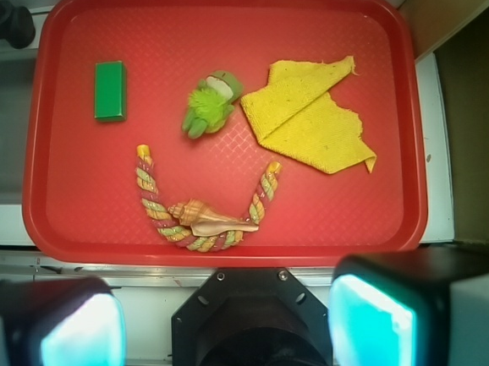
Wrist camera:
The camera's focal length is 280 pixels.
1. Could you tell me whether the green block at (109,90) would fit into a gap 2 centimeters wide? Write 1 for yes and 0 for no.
0
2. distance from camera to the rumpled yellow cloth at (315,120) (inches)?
11.8 inches.
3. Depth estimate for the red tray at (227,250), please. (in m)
0.280 meters.
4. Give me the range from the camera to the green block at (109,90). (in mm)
288 millimeters.
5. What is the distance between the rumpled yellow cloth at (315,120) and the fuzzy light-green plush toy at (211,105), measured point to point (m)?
0.114 meters.
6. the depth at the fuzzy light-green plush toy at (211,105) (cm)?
27.3 centimeters.
